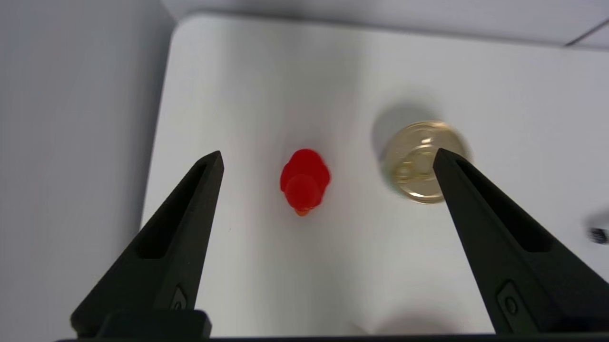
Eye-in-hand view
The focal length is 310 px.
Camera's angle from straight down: 8 deg
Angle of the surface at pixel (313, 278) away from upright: 90 deg
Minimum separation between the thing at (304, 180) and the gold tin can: 46 mm
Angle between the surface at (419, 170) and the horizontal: 6 deg
